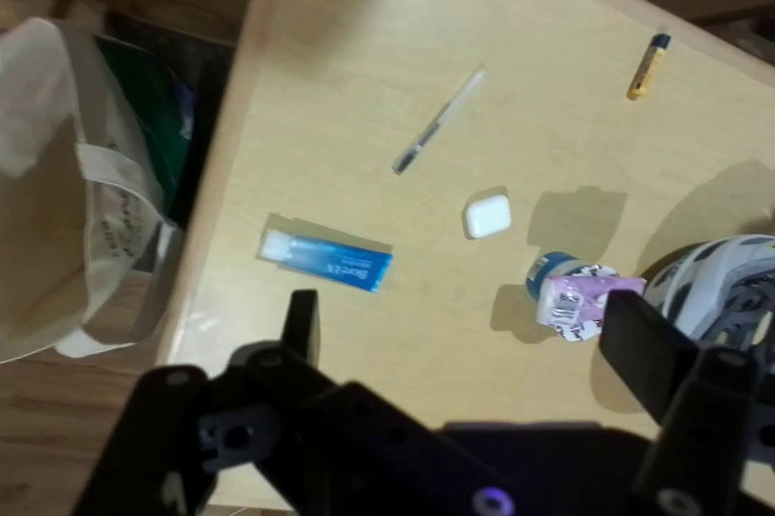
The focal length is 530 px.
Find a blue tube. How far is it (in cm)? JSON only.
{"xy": [338, 262], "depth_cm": 58.7}
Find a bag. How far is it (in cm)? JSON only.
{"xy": [35, 192], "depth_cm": 69.9}
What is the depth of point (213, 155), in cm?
53.6
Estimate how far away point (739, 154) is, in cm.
67.6
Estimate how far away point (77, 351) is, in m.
0.53
